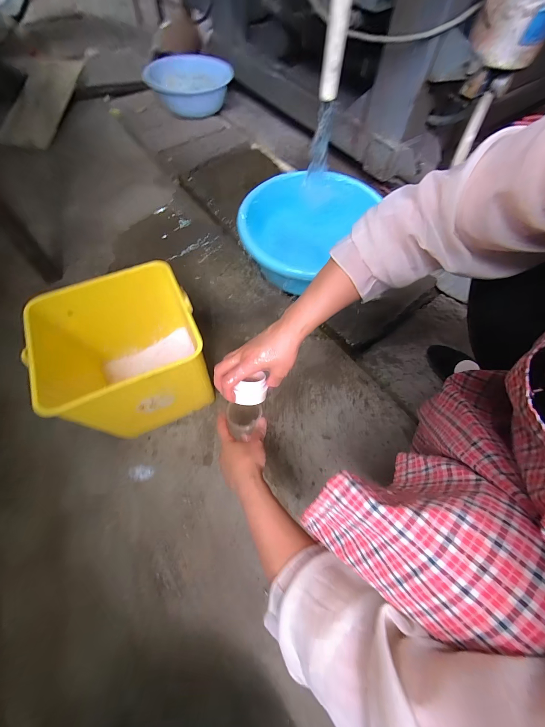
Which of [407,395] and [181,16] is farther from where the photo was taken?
[181,16]

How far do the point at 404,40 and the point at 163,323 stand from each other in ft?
2.94

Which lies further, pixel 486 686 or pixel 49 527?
pixel 49 527

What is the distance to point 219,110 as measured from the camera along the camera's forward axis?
3.683 ft

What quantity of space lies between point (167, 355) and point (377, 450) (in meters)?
0.54

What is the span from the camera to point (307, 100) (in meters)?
0.94

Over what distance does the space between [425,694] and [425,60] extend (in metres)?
1.17

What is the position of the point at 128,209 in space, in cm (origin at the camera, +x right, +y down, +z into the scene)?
(-49.0, -52.5, 94.1)

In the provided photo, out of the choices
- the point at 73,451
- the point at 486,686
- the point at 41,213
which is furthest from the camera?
the point at 41,213

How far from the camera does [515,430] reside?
226 millimetres

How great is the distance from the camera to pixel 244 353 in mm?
382

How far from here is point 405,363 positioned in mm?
672

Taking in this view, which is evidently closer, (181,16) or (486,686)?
(486,686)

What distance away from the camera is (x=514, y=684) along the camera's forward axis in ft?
0.47

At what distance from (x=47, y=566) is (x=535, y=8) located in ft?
4.68

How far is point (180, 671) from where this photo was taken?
43.0 cm

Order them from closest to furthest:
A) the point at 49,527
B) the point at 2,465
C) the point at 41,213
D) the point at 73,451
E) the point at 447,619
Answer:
the point at 447,619 → the point at 49,527 → the point at 2,465 → the point at 73,451 → the point at 41,213

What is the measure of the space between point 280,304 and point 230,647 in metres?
0.70

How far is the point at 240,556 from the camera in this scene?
1.646 feet

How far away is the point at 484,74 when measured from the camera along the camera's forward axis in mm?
658

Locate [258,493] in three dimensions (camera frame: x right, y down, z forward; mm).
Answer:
(-17, 157, 334)

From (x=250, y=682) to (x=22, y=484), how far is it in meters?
0.51

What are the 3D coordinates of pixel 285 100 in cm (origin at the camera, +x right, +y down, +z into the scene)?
(4.6, -95.5, 100.7)
